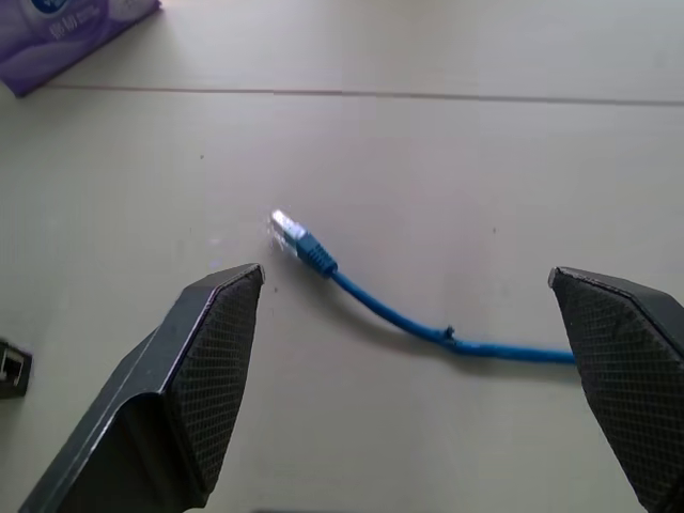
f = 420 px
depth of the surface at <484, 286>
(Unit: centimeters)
roughly 17.6 centimeters
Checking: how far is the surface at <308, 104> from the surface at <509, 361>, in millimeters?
roughly 184 millimeters
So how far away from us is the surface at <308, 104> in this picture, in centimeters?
roughly 25.5 centimeters
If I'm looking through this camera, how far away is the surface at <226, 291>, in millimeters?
roughly 78 millimeters
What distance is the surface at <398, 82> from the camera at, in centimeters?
roughly 25.8 centimeters
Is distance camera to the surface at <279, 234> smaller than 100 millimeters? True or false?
false
